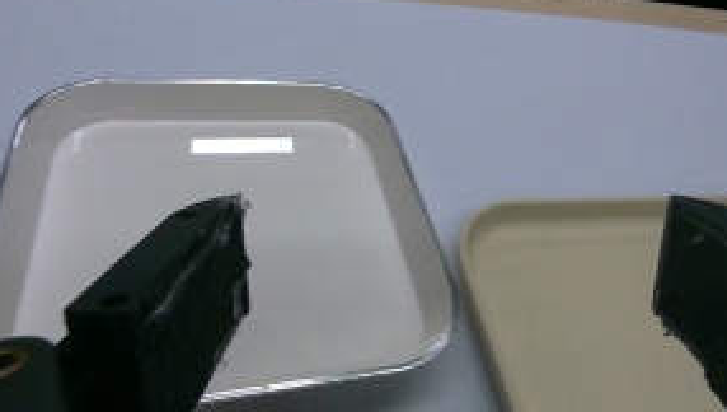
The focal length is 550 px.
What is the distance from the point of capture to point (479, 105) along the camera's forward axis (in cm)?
33.3

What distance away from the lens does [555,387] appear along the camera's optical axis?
20.0 cm

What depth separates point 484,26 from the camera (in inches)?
16.06

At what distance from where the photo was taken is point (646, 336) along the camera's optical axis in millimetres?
224

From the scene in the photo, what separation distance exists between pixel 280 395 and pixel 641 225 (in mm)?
197

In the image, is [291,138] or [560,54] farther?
[560,54]

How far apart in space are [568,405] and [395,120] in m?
0.173

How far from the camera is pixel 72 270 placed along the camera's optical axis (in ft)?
0.690

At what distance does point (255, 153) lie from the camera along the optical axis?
0.270 m

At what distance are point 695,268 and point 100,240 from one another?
0.678 ft

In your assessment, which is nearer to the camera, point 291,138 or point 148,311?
point 148,311

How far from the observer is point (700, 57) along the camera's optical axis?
448 millimetres

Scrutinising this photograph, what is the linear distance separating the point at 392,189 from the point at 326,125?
0.060 metres

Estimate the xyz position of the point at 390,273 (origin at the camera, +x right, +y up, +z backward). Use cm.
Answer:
(1.2, -2.8, -23.0)

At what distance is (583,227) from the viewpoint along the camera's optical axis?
262 millimetres

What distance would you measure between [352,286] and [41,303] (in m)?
0.109

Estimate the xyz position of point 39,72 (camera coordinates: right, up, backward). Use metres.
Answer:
(-0.159, 0.066, -0.283)

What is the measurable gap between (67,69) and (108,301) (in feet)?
0.856

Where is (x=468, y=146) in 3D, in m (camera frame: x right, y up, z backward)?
(0.059, 0.033, -0.303)

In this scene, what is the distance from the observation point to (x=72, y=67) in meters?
0.290

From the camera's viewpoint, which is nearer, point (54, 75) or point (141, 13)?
point (54, 75)

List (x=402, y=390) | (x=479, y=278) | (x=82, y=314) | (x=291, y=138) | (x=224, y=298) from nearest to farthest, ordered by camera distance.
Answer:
(x=82, y=314), (x=224, y=298), (x=402, y=390), (x=479, y=278), (x=291, y=138)

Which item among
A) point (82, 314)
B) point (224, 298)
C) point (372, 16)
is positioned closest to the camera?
point (82, 314)
